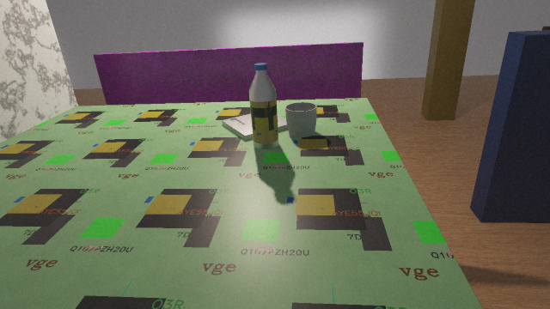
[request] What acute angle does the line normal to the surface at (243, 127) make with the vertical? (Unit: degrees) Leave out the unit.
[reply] 4
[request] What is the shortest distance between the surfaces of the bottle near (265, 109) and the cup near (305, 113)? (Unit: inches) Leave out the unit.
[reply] 1.8
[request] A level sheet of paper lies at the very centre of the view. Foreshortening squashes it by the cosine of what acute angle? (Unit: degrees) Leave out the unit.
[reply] 65
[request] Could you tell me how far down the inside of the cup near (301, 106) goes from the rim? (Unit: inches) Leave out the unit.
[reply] 3.0
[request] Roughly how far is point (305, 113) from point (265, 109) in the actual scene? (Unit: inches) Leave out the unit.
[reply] 4.9
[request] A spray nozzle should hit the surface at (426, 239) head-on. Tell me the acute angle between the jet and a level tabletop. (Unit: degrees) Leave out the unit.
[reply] 90
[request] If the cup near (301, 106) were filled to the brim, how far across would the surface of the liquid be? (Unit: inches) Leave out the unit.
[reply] 3.3
